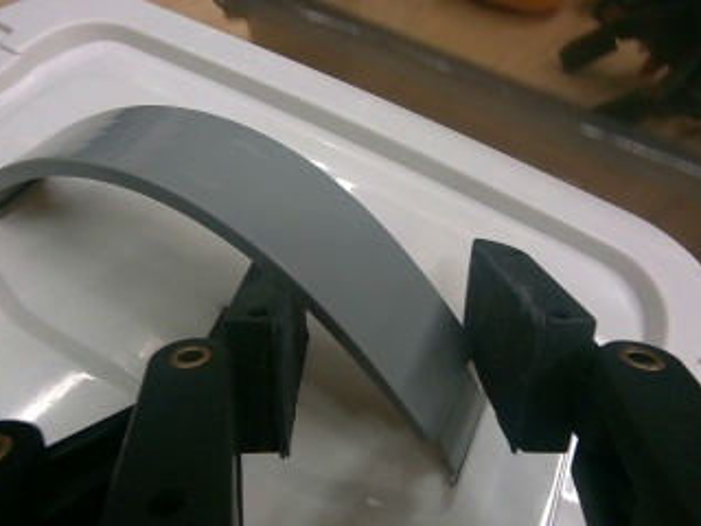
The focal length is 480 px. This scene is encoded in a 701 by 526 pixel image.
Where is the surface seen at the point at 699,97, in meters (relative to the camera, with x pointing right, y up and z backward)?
(0.227, 0.108, -0.310)

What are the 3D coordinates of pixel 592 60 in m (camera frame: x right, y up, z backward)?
(0.195, 0.164, -0.384)

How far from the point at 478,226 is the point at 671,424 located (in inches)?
3.95

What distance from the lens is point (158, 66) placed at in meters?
0.167

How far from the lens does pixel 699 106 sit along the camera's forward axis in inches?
12.19

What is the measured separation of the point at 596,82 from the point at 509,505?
38.7 cm

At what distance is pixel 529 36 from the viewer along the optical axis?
0.421 metres

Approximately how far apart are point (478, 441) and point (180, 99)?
0.460 ft

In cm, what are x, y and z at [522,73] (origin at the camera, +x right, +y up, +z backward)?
(13.9, 15.3, -38.5)

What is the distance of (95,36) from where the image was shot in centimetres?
16.8

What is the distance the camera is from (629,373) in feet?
0.214

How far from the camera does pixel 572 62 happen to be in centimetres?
39.2

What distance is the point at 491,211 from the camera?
15.6 centimetres

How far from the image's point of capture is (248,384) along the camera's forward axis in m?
0.074

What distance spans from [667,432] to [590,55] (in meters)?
0.409

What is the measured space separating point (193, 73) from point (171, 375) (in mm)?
137

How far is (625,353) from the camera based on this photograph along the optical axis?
0.229ft
